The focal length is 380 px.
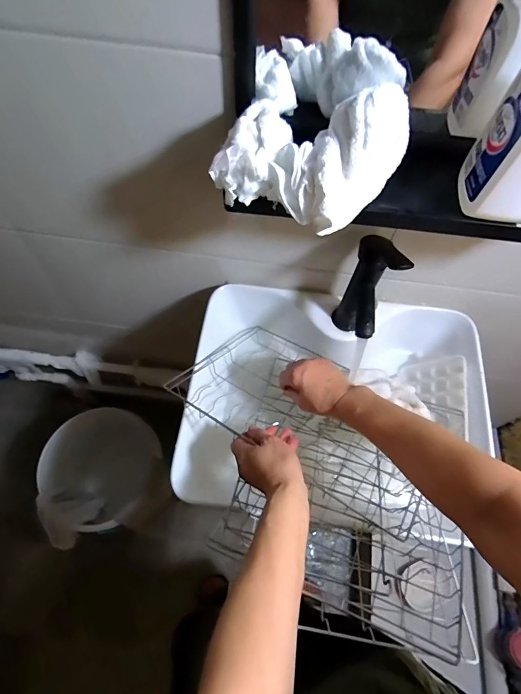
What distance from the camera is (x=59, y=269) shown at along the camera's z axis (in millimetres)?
728

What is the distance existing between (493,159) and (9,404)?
5.090ft

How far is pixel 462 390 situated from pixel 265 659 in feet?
1.609

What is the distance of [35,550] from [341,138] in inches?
59.56

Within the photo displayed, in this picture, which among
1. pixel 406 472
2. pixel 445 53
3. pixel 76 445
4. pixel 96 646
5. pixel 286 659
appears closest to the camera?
pixel 286 659

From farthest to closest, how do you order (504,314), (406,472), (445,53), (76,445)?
(76,445), (504,314), (445,53), (406,472)

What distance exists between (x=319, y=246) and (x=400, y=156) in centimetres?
24.5

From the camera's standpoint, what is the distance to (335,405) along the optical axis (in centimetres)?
51.6

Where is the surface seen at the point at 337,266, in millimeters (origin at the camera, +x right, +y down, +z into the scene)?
(126, -133, 625)

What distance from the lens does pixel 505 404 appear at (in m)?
1.084

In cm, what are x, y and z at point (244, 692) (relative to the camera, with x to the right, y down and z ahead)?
(-1.1, 23.6, 25.9)

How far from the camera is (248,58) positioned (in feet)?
1.173

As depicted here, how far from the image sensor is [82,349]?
104.3 cm

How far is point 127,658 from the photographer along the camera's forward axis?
1.266 m

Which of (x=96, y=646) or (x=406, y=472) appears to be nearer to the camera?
(x=406, y=472)

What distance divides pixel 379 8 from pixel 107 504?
133.4cm

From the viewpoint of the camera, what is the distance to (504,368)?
1024 mm

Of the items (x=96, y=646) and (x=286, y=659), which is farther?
(x=96, y=646)

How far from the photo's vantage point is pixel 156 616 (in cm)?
136.9

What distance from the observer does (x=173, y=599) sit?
140.6 centimetres

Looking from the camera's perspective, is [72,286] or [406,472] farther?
[72,286]

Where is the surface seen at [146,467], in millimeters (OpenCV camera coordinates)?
(-344, 364, 1145)

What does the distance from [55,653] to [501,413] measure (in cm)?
154.1
